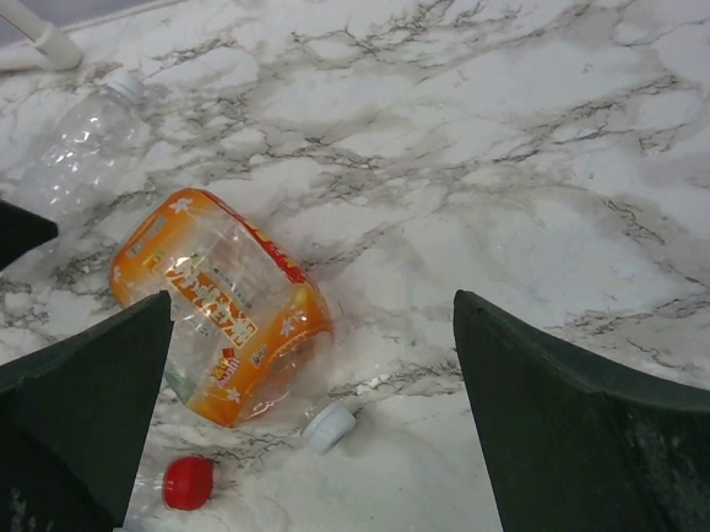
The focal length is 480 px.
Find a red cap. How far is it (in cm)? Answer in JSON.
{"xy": [189, 483], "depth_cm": 30.5}
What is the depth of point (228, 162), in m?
0.421
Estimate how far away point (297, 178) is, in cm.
38.9
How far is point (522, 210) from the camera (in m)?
0.318
